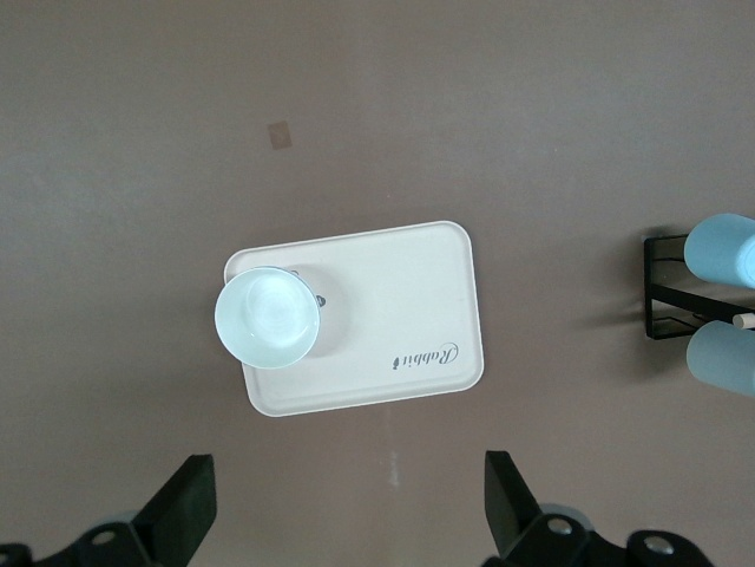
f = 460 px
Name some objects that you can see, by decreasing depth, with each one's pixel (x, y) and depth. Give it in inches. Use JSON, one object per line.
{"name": "white rectangular tray", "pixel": [400, 315], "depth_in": 23.0}
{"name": "light blue cup", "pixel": [266, 317], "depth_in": 22.2}
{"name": "light blue cup", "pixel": [719, 353], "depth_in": 18.8}
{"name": "light blue cup", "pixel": [721, 248], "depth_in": 17.7}

